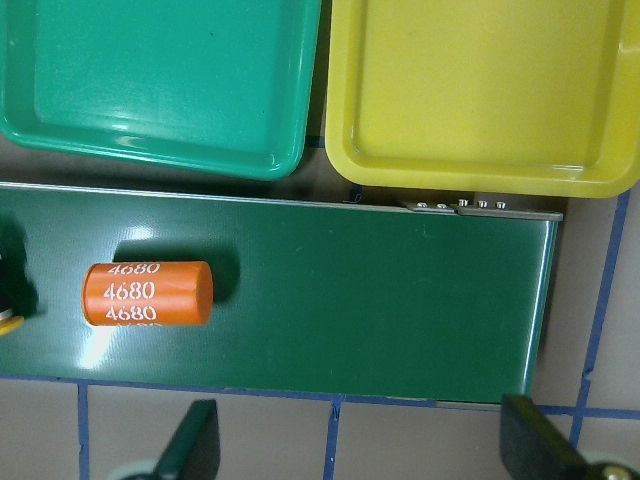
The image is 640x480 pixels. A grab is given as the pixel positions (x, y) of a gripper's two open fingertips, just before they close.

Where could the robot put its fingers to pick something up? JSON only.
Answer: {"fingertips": [[151, 245], [158, 330]]}

